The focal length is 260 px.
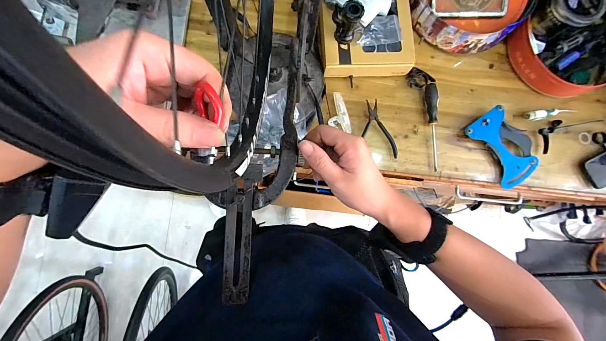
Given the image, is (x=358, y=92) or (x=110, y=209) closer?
(x=358, y=92)

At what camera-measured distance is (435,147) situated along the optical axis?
67.4cm

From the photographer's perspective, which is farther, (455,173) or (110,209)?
(110,209)

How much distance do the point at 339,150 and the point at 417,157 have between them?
0.456 meters

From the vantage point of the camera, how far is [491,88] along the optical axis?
713mm

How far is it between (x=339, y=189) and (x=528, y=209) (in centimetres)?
158.1

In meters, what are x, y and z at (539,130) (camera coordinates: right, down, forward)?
(0.627, -0.106, 0.695)

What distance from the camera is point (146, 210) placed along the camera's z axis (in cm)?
141.3

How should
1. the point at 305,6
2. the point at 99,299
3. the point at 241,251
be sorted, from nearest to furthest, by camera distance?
the point at 241,251 → the point at 305,6 → the point at 99,299

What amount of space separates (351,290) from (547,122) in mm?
757

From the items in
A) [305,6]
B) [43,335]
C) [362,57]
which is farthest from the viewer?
[43,335]

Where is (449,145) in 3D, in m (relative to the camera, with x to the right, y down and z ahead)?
(0.387, -0.066, 0.692)

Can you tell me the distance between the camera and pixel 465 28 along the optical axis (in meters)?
0.667

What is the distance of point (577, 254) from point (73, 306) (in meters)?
2.670

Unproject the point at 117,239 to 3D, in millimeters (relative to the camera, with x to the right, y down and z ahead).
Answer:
(-956, 356, 1347)

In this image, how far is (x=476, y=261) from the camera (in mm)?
307

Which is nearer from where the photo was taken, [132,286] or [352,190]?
[352,190]

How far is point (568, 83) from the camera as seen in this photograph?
66.0cm

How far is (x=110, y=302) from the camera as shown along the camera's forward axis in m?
1.351

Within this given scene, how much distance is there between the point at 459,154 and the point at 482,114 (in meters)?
0.120

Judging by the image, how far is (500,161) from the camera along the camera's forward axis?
2.197 feet

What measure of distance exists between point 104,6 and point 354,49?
581 mm

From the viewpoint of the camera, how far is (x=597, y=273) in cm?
159.0
